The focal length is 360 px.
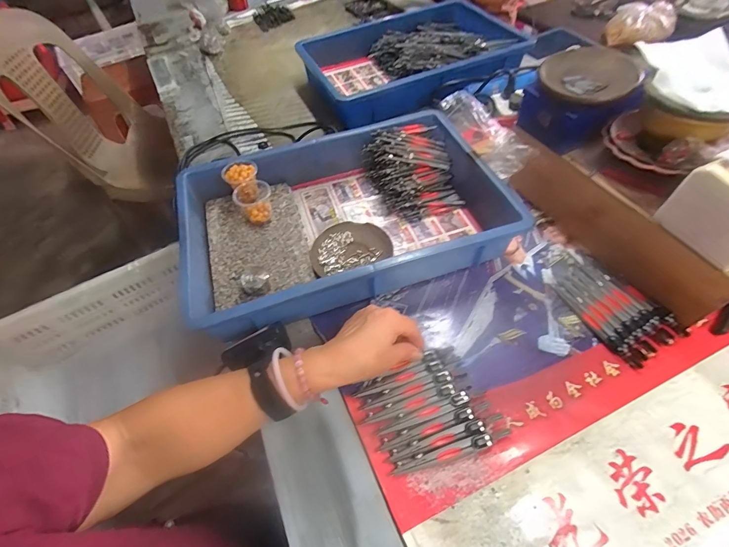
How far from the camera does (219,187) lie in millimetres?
573

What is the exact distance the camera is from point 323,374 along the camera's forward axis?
34.3 cm

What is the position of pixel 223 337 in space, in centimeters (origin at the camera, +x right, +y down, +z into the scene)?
(-16.8, 7.7, 43.1)

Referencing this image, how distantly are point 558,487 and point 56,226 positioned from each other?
2.051 metres

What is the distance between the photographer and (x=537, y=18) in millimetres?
1253

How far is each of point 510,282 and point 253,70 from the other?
0.779 meters

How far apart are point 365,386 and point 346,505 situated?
11.7 cm

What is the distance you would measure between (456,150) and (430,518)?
19.81 inches

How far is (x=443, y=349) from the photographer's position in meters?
0.437

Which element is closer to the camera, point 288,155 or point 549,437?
point 549,437

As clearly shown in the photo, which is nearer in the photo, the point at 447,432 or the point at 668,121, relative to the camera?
the point at 447,432

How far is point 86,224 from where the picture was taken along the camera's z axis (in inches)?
61.34

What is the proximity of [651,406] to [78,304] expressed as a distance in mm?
954

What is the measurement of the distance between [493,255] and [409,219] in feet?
0.456

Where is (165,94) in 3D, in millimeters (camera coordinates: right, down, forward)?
(-471, -424, 855)

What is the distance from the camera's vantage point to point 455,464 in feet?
1.204

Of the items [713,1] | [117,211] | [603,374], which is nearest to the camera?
[603,374]

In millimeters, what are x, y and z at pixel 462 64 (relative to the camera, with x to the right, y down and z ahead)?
(188, -400, 692)

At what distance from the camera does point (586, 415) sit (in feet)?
1.272

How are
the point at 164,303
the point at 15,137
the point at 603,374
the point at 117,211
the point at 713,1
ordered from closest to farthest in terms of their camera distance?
the point at 603,374
the point at 164,303
the point at 713,1
the point at 117,211
the point at 15,137

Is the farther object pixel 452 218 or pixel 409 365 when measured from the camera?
pixel 452 218

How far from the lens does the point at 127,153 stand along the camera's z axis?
1242mm

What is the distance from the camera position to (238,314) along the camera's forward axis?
1.302 ft
